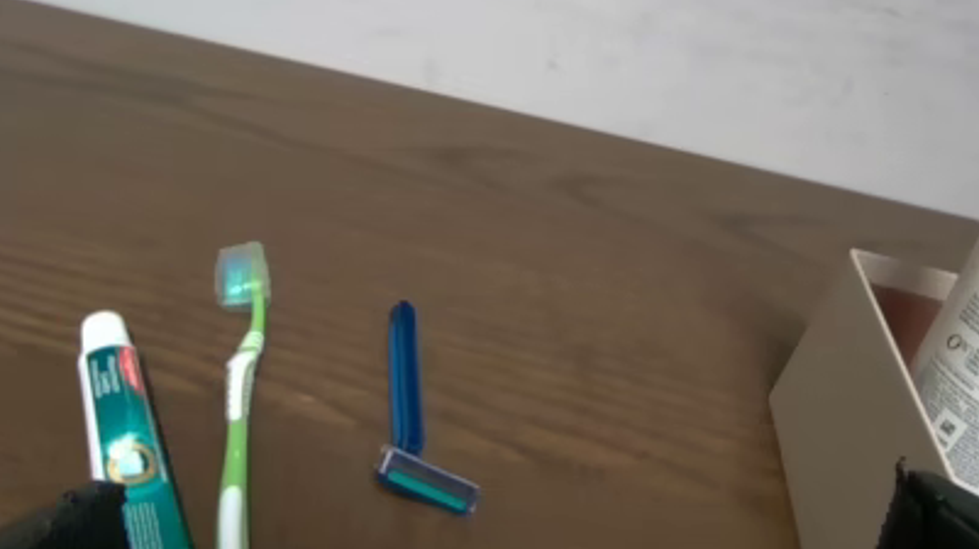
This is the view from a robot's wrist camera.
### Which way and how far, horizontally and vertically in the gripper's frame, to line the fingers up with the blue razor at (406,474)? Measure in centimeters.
Left by 3.2 centimeters, then down by 13.9 centimeters.

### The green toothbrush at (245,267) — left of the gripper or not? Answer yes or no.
Yes.

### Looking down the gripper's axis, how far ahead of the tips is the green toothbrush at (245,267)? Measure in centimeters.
Approximately 25.6 centimeters.

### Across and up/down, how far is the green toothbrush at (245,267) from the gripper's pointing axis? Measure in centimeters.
Left by 11.6 centimeters, then down by 10.2 centimeters.

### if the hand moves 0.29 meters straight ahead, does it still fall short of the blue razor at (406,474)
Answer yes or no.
No.

